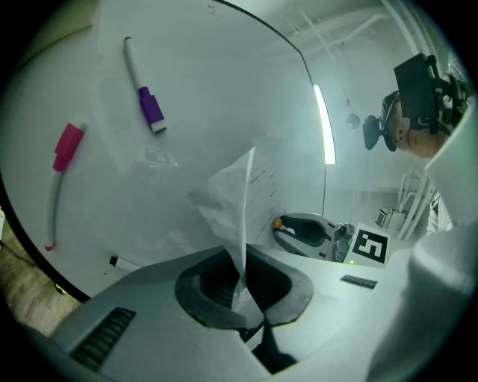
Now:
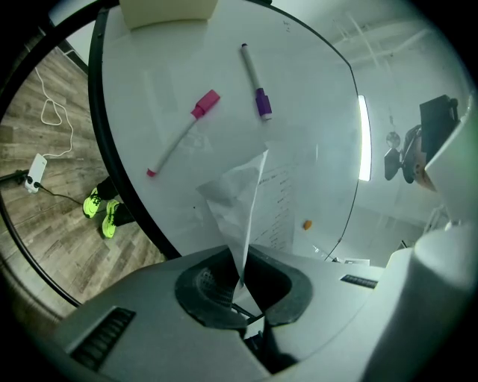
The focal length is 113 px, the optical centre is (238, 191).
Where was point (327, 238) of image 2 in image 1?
hidden
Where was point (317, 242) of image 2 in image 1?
hidden
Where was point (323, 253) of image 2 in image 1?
hidden
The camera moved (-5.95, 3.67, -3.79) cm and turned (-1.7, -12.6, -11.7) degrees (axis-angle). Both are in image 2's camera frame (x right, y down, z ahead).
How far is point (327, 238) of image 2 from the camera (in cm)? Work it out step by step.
Same point in image 1: hidden, so can't triangulate
Depth ≈ 43.7 cm
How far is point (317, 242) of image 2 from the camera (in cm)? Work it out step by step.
Same point in image 1: hidden, so can't triangulate
Depth ≈ 36.8 cm
